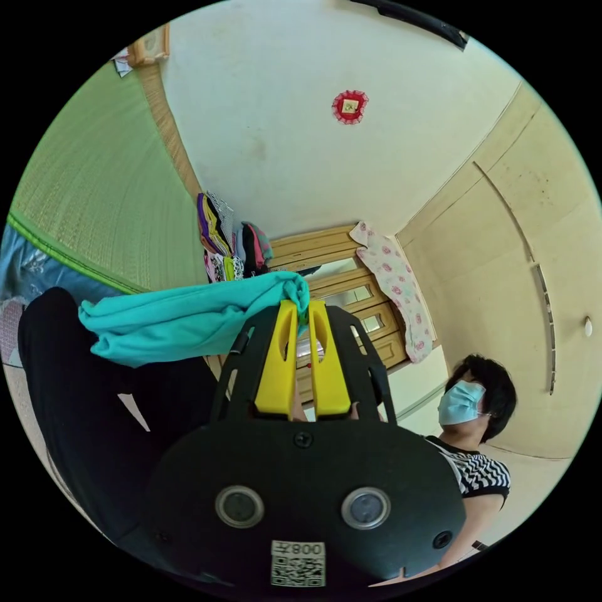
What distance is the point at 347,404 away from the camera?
0.204 ft

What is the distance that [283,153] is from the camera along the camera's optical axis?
104.1cm

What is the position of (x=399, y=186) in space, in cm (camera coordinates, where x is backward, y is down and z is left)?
(-168.1, -146.1, -118.0)

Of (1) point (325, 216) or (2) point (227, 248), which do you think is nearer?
(2) point (227, 248)

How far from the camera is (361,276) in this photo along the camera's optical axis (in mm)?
2094

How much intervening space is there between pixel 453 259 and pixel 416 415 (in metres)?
2.255

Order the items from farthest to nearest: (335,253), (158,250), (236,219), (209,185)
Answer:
(335,253)
(236,219)
(209,185)
(158,250)

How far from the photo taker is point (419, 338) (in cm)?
186.9

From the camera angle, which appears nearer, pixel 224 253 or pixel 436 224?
pixel 224 253

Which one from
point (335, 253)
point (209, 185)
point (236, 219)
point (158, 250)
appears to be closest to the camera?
point (158, 250)

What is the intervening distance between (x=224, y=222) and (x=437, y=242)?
2.940 meters

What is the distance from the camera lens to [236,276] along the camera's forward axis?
102.9 cm

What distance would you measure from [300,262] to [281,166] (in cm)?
105.5

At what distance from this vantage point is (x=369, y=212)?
2.118m

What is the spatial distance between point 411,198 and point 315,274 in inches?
72.01

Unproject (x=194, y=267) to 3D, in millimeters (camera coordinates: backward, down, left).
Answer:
(-804, -198, 564)

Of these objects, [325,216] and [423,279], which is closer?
[325,216]

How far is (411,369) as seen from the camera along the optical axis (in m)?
1.888

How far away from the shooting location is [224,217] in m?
1.002

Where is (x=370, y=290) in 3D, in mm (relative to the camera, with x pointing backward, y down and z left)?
(-2079, -191, -837)

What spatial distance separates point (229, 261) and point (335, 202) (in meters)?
1.426

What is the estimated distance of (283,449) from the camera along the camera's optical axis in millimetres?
44

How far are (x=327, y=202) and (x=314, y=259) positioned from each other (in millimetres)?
675
